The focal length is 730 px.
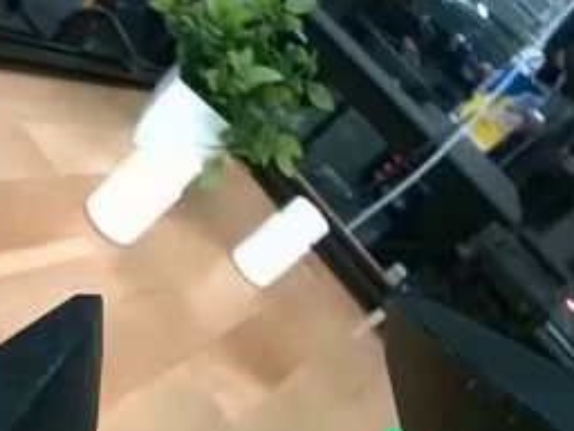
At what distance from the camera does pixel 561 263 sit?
2.511ft

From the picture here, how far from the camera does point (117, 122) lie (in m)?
0.604

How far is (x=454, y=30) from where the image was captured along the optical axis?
3081 mm

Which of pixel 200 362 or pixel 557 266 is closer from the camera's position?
pixel 200 362

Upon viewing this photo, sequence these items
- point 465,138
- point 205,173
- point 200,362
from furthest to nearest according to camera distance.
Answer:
point 465,138, point 205,173, point 200,362

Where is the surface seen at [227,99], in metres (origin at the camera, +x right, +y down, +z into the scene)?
(-0.050, -0.094, 0.587)

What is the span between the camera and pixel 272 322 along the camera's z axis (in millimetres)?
570

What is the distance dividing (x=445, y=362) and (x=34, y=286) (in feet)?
1.019

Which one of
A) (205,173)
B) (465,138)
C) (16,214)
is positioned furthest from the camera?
(465,138)

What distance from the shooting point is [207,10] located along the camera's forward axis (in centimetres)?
56.3

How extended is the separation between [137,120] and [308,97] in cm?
15.8

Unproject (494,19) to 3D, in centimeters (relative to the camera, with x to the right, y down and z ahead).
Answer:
(80.3, -78.4, 304.2)

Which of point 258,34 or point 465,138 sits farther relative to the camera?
point 465,138

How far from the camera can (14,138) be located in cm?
44.5

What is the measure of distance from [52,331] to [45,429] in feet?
0.052

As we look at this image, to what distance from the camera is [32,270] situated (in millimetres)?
368

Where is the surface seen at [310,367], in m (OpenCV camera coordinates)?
(0.015, 0.115, 0.566)

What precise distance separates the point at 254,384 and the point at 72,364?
404 millimetres

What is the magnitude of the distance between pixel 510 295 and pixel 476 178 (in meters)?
0.380

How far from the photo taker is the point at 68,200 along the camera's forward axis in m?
0.447

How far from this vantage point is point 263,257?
58.6cm

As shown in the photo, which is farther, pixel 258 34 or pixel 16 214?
pixel 258 34

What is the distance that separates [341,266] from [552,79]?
288mm
